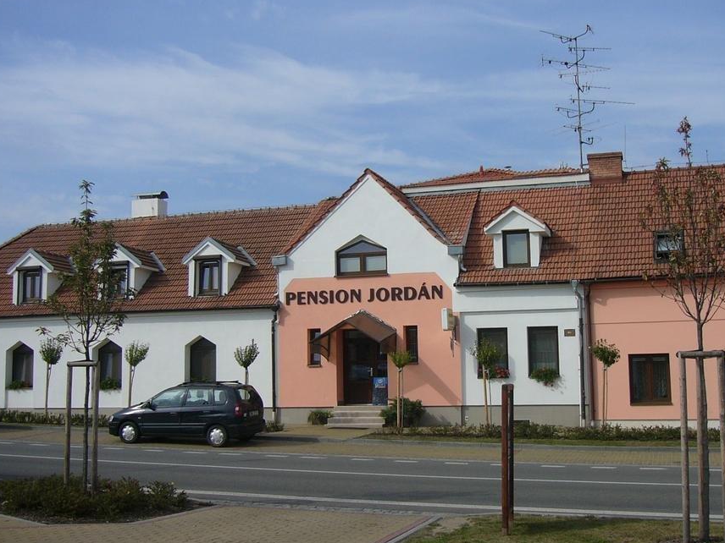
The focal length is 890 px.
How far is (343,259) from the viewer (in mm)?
29550

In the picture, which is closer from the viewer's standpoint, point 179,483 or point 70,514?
point 70,514

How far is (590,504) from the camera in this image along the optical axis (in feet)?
43.4

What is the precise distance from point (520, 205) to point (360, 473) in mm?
13986

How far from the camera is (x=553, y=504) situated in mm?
13268

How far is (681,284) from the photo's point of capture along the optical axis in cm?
1030

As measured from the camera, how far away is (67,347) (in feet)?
107

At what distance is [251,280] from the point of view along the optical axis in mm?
31285

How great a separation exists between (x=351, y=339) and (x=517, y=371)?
5725 millimetres

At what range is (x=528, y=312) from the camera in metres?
27.0

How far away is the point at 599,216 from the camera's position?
93.5 ft

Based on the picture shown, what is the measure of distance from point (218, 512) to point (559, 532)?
190 inches

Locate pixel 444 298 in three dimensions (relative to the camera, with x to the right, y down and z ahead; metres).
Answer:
(2.58, 0.87, 27.90)

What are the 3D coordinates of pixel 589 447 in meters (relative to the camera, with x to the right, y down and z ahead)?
(5.74, 4.43, 22.28)

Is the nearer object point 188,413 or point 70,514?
point 70,514

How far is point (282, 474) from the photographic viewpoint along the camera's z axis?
699 inches

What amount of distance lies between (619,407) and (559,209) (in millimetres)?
6939

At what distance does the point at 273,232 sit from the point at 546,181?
10214 millimetres

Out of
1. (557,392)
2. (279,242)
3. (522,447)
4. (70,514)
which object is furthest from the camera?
(279,242)

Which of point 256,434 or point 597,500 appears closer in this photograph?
point 597,500

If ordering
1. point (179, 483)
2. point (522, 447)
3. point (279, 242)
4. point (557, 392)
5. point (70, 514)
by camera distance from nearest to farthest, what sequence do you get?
point (70, 514)
point (179, 483)
point (522, 447)
point (557, 392)
point (279, 242)

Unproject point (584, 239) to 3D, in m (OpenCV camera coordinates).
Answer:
(7.02, -1.00, 27.83)

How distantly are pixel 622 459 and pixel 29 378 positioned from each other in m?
22.5
